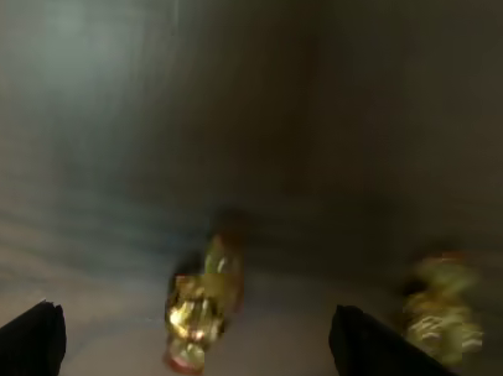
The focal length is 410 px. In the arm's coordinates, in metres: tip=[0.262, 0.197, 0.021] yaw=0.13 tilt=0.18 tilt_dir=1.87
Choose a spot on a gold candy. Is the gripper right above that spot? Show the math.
Gold candy: pixel (202, 301)
Where the gripper would land: (208, 236)
Offset right in the picture ≈ -0.001 m
Offset up in the picture ≈ -0.017 m
Picture right, in the arm's axes = (cos(yaw), sin(yaw)) = (cos(0.13), sin(0.13)) = (0.992, 0.130)
Picture up, in the arm's axes = (-sin(yaw), cos(yaw)) = (-0.130, 0.992)
Move = offset right * picture right + offset up * picture up = -0.001 * (0.992, 0.130) + (-0.017) * (-0.130, 0.992) = (0.001, -0.017) m
New position = tip + move = (0.262, 0.197) + (0.001, -0.017) = (0.263, 0.180) m
Distance to move = sqrt(0.001^2 + (-0.017)^2) = 0.017 m
Lined up (within 0.02 m)? 0.017 < 0.02, so yes
